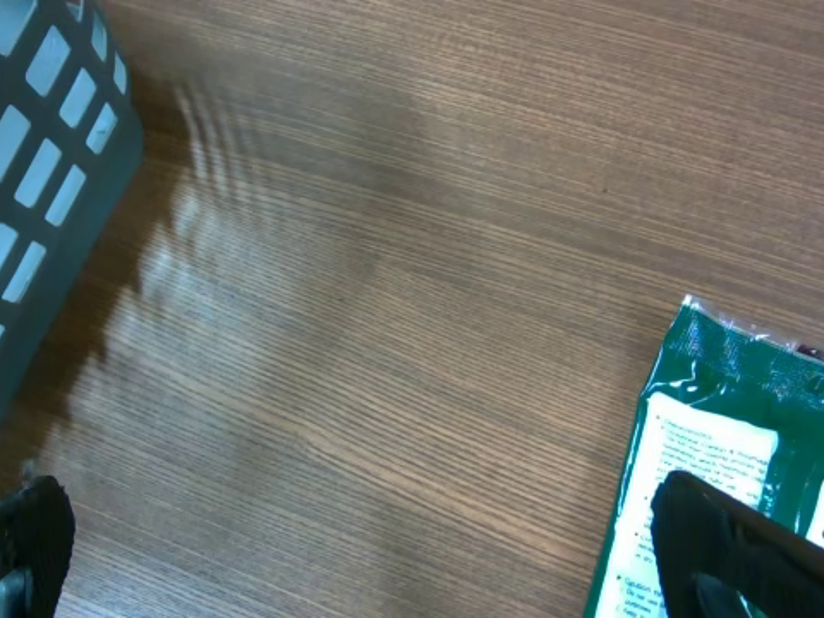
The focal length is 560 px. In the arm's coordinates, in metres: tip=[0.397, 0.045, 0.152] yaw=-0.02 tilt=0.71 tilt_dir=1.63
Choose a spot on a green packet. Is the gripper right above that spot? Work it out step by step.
Green packet: at (768, 414)
Where the gripper would land: (386, 474)
Offset right in the image: about 0.164 m
Offset up in the image: about 0.025 m
Image right, in the arm's axes = (cos(yaw), sin(yaw)) = (cos(-0.02), sin(-0.02)) = (1.000, -0.020)
Image up, in the arm's axes = (-sin(yaw), cos(yaw)) = (0.020, 1.000)
Move = offset right * image right + offset up * image up = 0.164 * (1.000, -0.020) + 0.025 * (0.020, 1.000) = (0.165, 0.022) m
Goal = tip + move = (0.397, 0.045) + (0.165, 0.022) = (0.562, 0.067) m
Length of the move = sqrt(0.165^2 + 0.022^2) = 0.166 m
Lined up (within 0.02 m)? 0.166 >= 0.02, so no
